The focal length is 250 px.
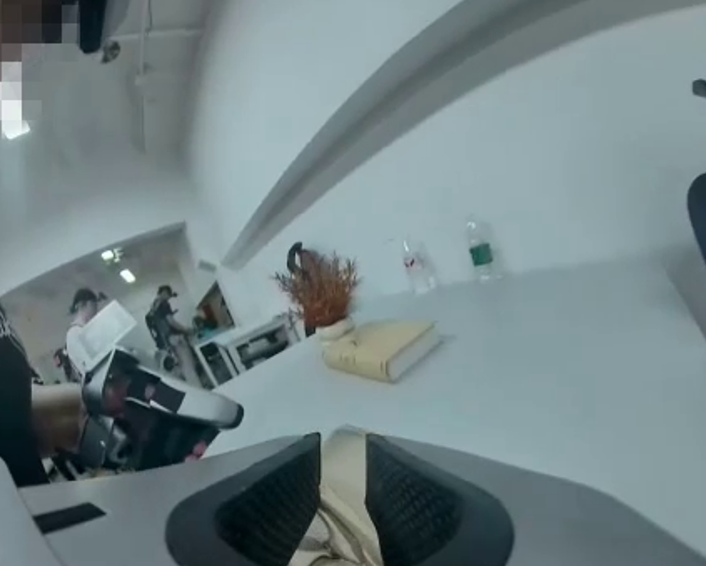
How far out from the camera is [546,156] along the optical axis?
55.5 centimetres

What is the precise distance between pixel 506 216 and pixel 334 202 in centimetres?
77.9

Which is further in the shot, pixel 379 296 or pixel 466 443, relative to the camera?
pixel 379 296

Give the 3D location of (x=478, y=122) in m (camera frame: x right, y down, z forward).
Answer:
(0.363, -0.477, 0.654)

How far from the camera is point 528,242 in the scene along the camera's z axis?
2.181 feet

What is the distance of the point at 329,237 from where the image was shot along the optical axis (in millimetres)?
1337

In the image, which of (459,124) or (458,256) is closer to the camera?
(459,124)

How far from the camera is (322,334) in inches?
23.92

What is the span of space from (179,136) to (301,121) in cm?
242.8

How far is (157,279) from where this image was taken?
4.06 metres

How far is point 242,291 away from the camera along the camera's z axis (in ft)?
9.06

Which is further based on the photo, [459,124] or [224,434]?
[459,124]

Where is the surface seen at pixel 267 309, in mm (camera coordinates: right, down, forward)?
(-855, 258, 2451)

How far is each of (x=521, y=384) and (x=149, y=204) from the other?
334.9cm

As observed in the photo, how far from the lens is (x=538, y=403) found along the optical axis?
0.733 feet

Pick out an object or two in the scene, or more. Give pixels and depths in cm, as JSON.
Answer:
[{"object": "case", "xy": [341, 476], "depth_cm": 17.3}]

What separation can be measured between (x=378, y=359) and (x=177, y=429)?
30.5 cm

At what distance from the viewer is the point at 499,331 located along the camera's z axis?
0.42m
